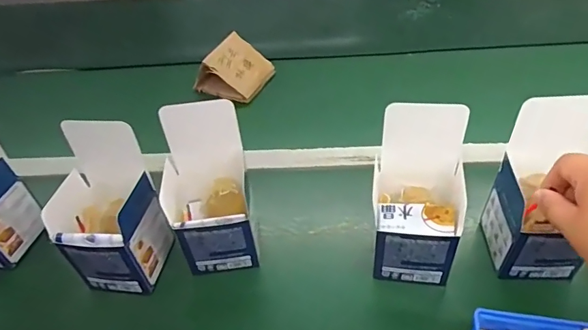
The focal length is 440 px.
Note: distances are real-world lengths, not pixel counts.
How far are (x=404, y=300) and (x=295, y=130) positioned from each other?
401mm

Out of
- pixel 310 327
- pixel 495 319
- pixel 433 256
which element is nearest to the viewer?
pixel 495 319

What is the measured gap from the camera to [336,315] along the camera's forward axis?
0.509 meters

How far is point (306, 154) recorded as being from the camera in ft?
2.155

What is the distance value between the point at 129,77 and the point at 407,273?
2.600 feet

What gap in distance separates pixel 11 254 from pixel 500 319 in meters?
0.557

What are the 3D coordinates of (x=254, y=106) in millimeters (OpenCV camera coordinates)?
(-70, -105, 773)

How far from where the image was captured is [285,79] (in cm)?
79.6

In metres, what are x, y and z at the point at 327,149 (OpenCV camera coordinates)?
(0.051, -0.023, 0.665)

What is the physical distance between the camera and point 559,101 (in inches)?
16.27

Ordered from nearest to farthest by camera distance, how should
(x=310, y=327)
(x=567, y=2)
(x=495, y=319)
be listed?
1. (x=495, y=319)
2. (x=310, y=327)
3. (x=567, y=2)

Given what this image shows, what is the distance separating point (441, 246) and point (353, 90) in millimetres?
438

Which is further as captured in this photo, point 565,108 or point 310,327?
point 310,327

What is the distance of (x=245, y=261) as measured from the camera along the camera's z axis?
1.669 ft

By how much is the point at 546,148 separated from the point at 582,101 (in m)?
0.055

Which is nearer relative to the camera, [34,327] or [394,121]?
[394,121]

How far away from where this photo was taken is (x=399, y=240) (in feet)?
1.444

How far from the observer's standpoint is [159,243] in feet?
1.707

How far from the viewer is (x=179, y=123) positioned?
18.36 inches

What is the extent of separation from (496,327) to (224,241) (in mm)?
284

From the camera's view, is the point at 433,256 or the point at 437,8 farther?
the point at 437,8

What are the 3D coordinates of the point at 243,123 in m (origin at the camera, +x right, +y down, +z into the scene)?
(-0.089, -0.073, 0.772)

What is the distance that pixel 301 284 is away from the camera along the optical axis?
0.521 metres
